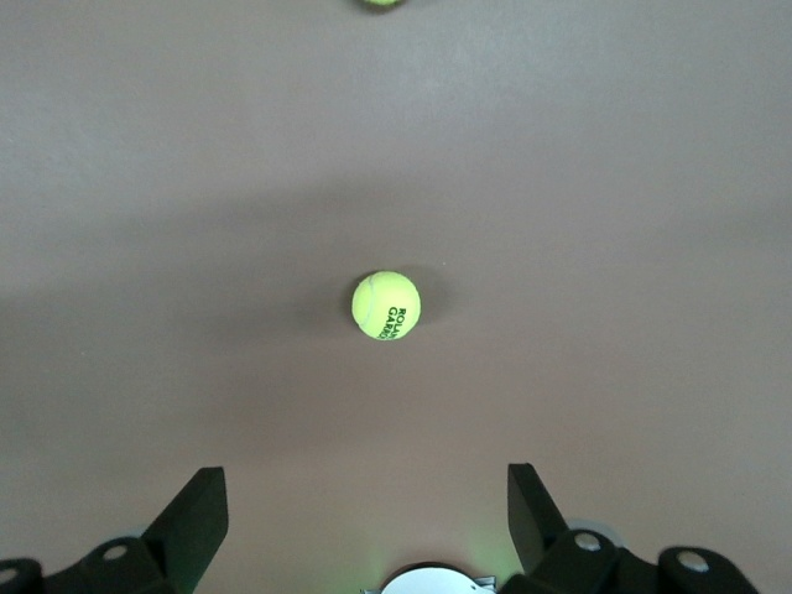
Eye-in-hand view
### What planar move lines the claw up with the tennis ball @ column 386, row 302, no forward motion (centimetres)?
right: 0.2cm, up: 2.3cm

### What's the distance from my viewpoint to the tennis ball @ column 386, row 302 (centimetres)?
45.3cm

